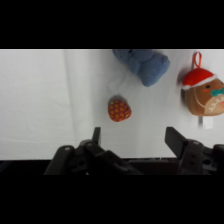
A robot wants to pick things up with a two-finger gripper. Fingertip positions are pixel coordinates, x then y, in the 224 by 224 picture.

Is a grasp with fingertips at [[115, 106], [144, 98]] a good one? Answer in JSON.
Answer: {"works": false, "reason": "finger_hits_object"}

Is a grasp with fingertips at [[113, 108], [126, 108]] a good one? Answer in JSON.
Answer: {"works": false, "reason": "too_narrow"}

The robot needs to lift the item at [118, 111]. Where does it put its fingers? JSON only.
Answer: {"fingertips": [[105, 109], [134, 107]]}

